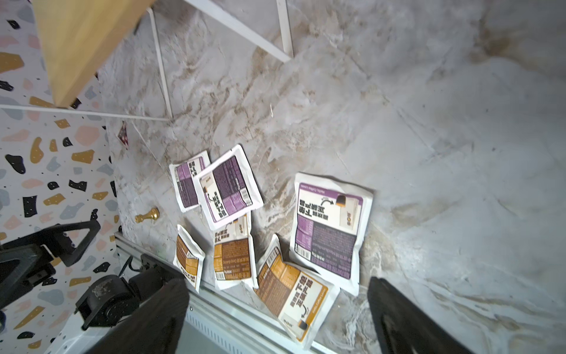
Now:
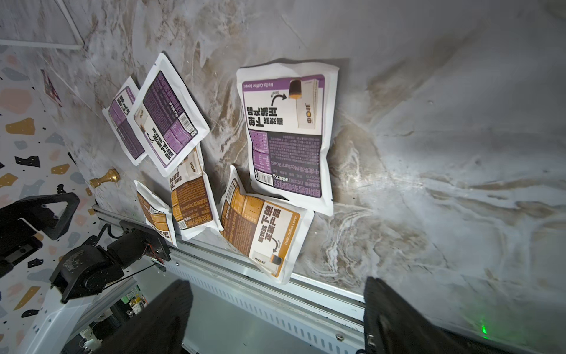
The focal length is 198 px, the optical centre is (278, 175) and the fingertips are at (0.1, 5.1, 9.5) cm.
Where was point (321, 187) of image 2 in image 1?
[351, 272]
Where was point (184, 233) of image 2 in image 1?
[219, 284]
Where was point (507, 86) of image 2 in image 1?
[481, 236]
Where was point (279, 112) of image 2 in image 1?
[326, 211]
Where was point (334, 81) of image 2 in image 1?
[369, 203]
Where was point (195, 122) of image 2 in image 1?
[252, 196]
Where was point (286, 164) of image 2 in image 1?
[325, 248]
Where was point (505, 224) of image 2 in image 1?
[488, 330]
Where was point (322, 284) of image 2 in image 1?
out of view
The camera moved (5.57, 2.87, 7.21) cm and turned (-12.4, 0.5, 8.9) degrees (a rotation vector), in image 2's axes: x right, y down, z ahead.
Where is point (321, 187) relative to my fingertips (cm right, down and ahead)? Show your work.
Same point in image 1: (351, 272)
Lens distortion: small
Without the rotation = (351, 272) rotated by (12.4, -0.5, -8.9) degrees = (354, 212)
Shift in x = 354 - 321 = 33 px
Pixels from centre = 354 - 278 = 76 px
Depth = (focal length * move right - pixels from centre * move ahead) / shift = (198 * 5.57 - 76 * 7.21) / 33 = (1102.86 - 547.96) / 33 = 554.9 / 33 = 16.8 cm
Right of the camera = (x - centre x) * depth / focal length = (321 - 278) * 16.8 / 198 = 3.6 cm
Down from the camera = (y - centre y) * depth / focal length = (187 - 175) * 16.8 / 198 = 1.0 cm
From the fingertips = (right, down, depth) - fingertips = (3.6, 1.0, 16.8) - (0.1, 5.1, 9.5) = (3.5, -4.1, 7.3) cm
Between the fingers? no
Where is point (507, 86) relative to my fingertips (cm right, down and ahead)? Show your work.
Same point in image 1: (481, 236)
Lens distortion: small, but non-square pixels can throw off triangulation
Depth: about 10.7 cm
Right of the camera: about 12.4 cm
Down from the camera: about -4.5 cm
From the fingertips = (right, down, depth) - fingertips = (12.4, -4.5, 10.7) - (0.1, 5.1, 9.5) = (12.3, -9.6, 1.2) cm
Between the fingers? no
